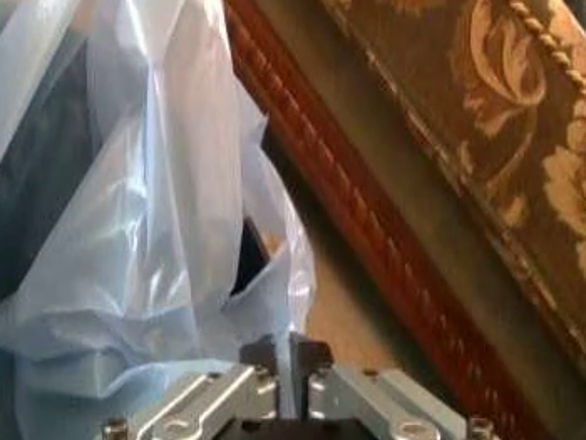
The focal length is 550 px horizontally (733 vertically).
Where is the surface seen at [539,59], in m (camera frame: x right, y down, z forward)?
(0.311, -0.154, 0.709)

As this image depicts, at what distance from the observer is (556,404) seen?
891 mm

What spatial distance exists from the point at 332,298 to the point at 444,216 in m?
0.208

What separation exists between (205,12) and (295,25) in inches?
23.67

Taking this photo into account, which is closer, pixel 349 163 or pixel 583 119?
pixel 583 119

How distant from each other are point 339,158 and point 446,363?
0.993 feet

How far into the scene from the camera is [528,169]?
28.62 inches

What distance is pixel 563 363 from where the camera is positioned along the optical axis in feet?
2.836

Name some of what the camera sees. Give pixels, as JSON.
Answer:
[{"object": "garbage bag", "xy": [44, 104]}]

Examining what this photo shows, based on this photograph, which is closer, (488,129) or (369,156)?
(488,129)

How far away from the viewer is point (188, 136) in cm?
24.9

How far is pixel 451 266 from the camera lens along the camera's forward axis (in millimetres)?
876

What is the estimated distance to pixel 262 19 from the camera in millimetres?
853

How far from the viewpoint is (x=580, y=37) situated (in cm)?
73.3

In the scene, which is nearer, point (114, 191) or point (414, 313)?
point (114, 191)

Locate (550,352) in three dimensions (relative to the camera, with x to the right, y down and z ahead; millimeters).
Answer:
(386, 149, 865)

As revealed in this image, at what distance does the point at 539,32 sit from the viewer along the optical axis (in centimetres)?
70.8

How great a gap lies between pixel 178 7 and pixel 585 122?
0.626 m
